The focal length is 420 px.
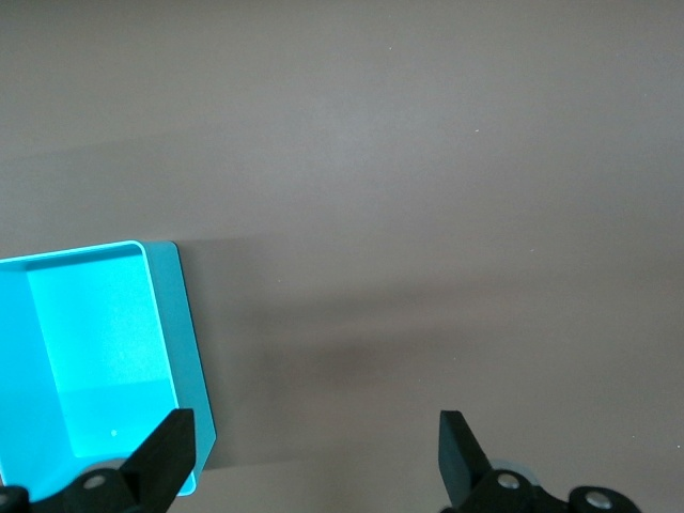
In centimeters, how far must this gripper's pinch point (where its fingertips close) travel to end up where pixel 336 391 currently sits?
44.8

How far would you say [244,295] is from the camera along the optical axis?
0.578 m

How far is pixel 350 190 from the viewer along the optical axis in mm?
552

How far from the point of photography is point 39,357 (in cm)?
58.3

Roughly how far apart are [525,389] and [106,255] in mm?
617

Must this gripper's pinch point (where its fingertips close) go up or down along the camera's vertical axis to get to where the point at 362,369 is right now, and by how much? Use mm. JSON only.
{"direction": "down", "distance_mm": 91}

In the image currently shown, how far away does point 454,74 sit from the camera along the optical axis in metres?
0.525

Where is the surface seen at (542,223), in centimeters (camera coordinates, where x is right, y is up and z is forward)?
(26.2, 5.0, 54.9)

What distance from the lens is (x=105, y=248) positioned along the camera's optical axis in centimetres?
48.6

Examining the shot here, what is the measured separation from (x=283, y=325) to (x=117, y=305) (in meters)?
0.240

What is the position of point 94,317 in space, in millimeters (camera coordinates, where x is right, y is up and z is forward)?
(-359, -81, 589)

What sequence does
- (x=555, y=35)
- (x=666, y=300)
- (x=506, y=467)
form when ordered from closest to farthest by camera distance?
(x=555, y=35) → (x=666, y=300) → (x=506, y=467)

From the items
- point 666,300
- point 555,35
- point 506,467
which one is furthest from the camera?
point 506,467

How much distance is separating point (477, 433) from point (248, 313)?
1.218 ft

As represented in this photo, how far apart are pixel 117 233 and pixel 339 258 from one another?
0.311 meters

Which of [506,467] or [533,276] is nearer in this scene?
[533,276]

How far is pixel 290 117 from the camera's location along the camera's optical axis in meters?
0.541

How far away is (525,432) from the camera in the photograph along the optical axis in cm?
59.3

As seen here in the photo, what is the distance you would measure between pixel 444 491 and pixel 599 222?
0.441 m

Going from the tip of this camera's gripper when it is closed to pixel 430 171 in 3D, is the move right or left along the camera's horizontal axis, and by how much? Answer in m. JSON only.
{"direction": "right", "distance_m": 0.122}

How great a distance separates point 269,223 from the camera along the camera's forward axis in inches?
22.14

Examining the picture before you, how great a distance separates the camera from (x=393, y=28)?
20.48 inches

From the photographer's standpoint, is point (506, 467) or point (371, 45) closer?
point (371, 45)

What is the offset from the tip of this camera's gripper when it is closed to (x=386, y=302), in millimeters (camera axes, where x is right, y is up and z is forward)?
(67, 5, 408)

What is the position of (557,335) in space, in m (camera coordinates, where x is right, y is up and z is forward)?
(0.294, -0.102, 0.570)

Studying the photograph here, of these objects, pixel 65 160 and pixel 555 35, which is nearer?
pixel 555 35

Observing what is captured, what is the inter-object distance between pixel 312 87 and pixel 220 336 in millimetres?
362
